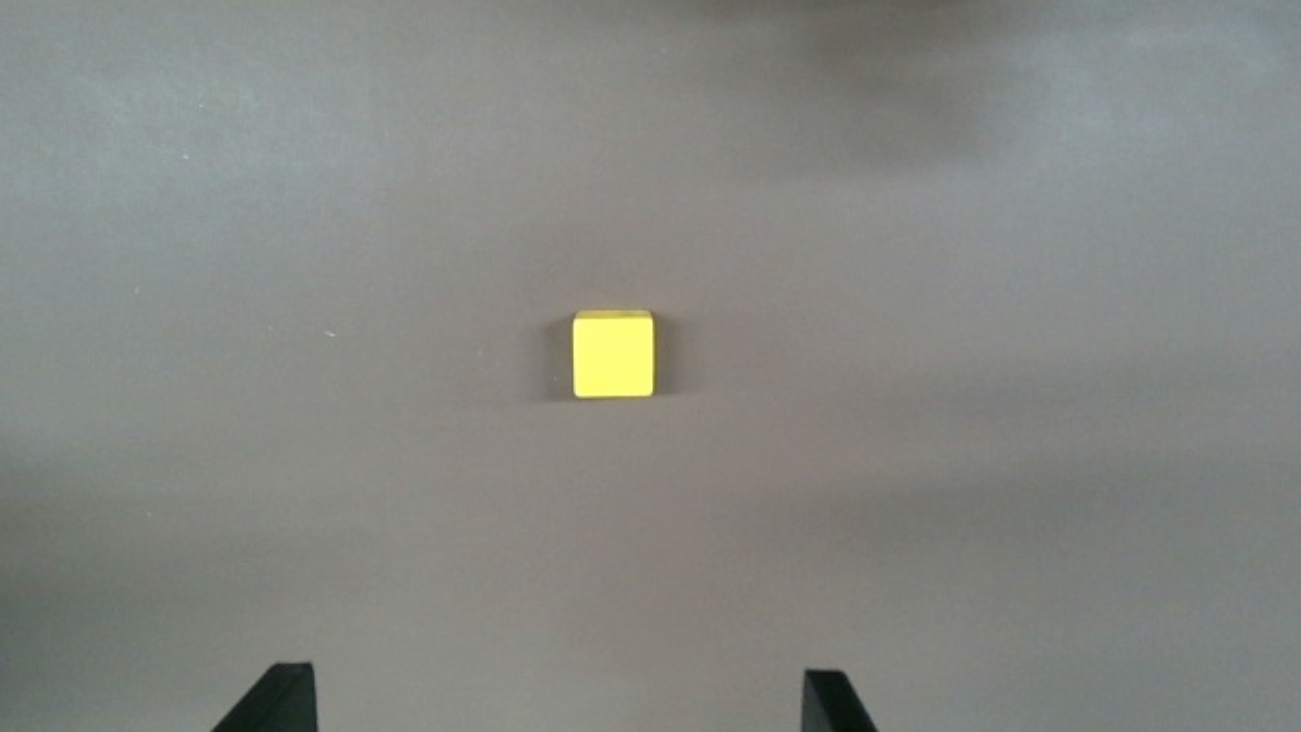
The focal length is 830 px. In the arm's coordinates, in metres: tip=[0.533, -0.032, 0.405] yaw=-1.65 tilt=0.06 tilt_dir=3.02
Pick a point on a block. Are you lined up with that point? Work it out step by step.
Block: pixel (613, 354)
Where the gripper would land: (600, 383)
Offset right in the image ≈ 0.008 m
Offset up in the image ≈ 0.019 m
Image right, in the arm's axes = (cos(yaw), sin(yaw)) = (cos(-1.65), sin(-1.65)) = (-0.079, -0.997)
Image up, in the arm's axes = (-sin(yaw), cos(yaw)) = (0.997, -0.079)
Move = offset right × image right + offset up × image up = 0.008 × (-0.079, -0.997) + 0.019 × (0.997, -0.079) = (0.018, -0.009) m
Target = tip + move = (0.533, -0.032) + (0.018, -0.009) = (0.551, -0.041) m
Distance to move = √(0.018² + (-0.009)²) = 0.02012 m
Lined up (within 0.02 m)? 0.02012 ≥ 0.02, so no
